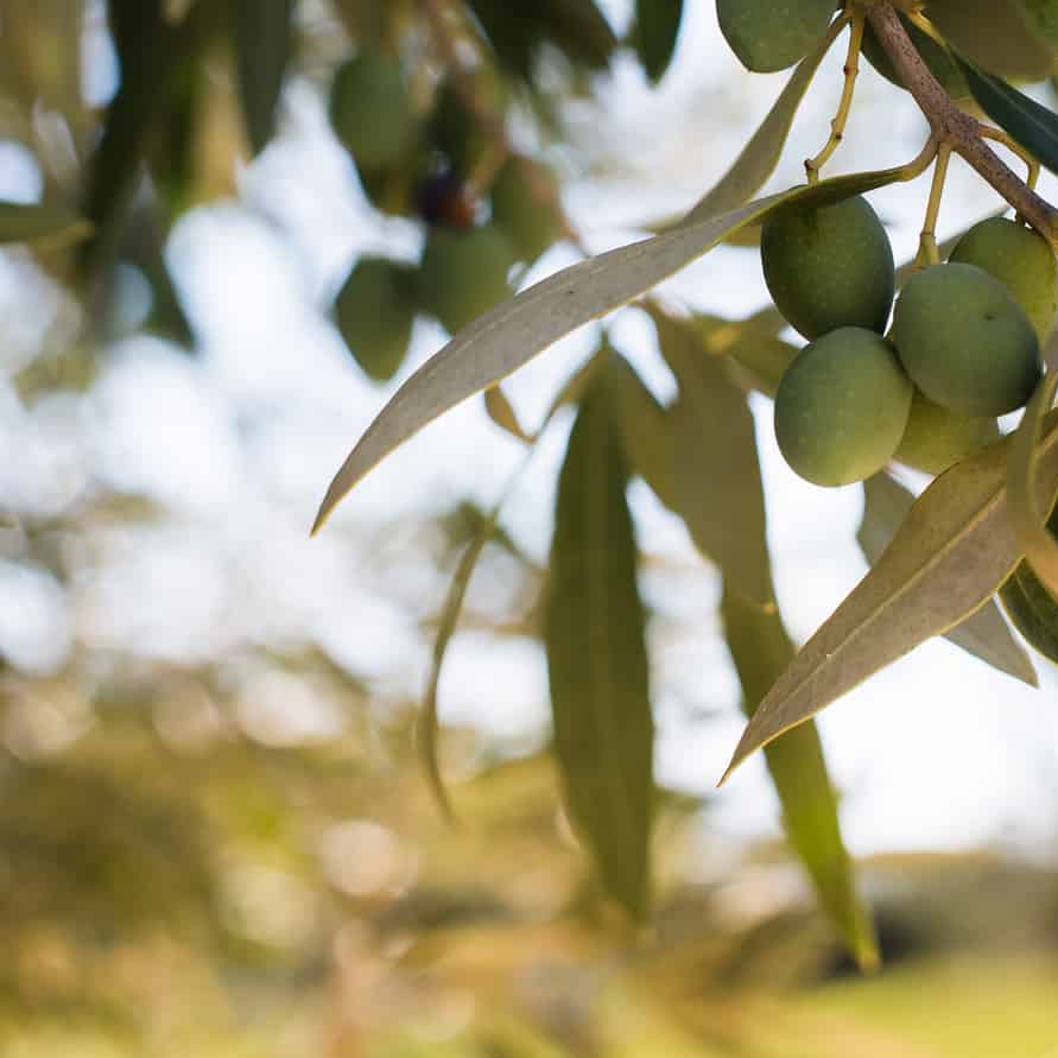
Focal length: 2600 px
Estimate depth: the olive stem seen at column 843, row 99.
Around 30.7 cm.
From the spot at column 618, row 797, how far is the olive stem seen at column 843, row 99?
18.0 cm or so.
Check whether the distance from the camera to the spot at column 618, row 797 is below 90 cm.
yes
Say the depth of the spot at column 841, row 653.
Approximately 28.0 cm.
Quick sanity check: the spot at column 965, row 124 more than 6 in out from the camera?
yes
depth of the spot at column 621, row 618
Somewhere near 44.5 cm.
